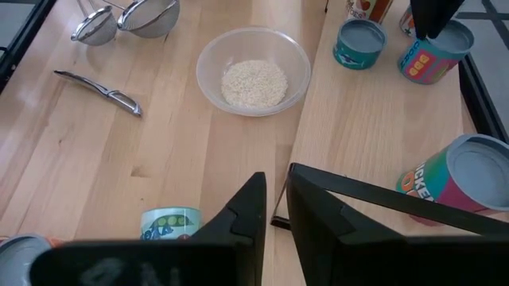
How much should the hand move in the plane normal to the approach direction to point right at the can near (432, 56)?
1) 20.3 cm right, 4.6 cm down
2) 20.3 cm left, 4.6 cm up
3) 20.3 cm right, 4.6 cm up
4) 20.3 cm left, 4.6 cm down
3) 20.3 cm right, 4.6 cm up
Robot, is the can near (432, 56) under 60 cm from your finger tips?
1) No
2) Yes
2) Yes
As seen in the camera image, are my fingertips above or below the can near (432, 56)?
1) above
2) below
2) below
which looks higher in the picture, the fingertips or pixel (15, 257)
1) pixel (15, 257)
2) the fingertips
2) the fingertips
